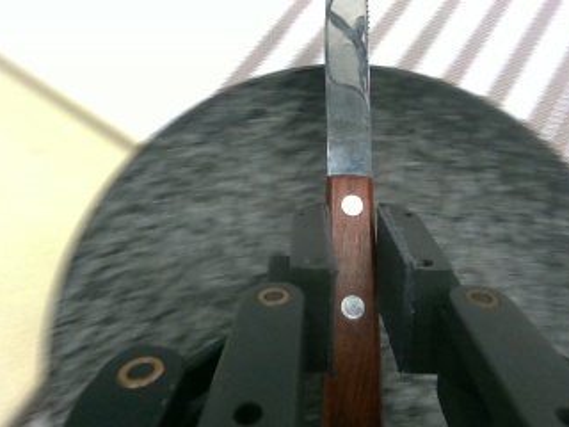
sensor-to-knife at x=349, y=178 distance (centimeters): 9.9
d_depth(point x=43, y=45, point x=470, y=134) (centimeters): 5.4
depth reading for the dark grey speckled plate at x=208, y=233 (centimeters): 15.2
